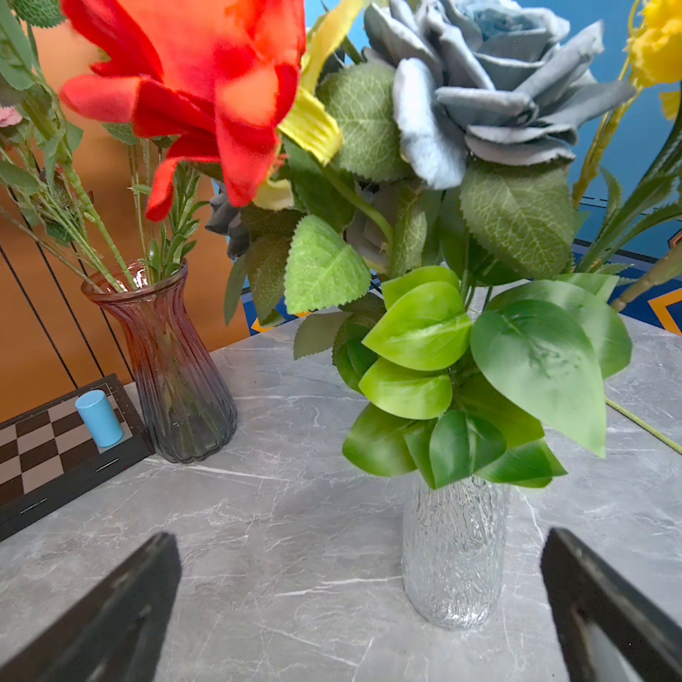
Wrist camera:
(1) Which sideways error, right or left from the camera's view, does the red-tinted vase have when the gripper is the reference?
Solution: left
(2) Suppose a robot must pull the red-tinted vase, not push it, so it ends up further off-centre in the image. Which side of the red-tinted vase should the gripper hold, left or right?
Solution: left
